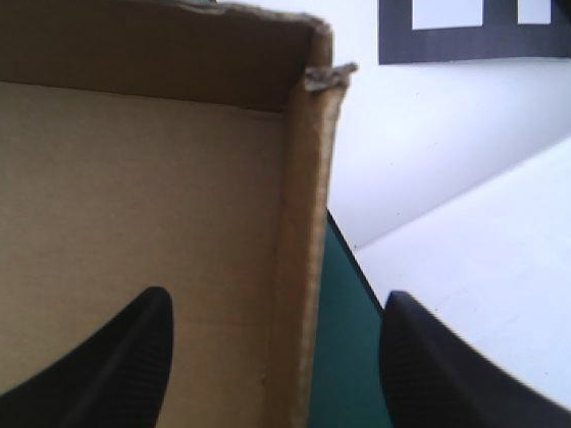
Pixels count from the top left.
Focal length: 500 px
Could you estimate how far the spot at [384, 208] is from the camera? Use cm. 23.7 cm
I want to know how far the spot at [349, 336] is from the spot at [350, 33]. Use cm. 14.0 cm
How far away does the spot at [349, 336] sit from the point where this was shot? Use cm. 23.2 cm
Of the spot at [416, 404] and the spot at [430, 100], which one is farther from the camera? the spot at [430, 100]
depth of the spot at [398, 421]
Use cm. 11.0 cm
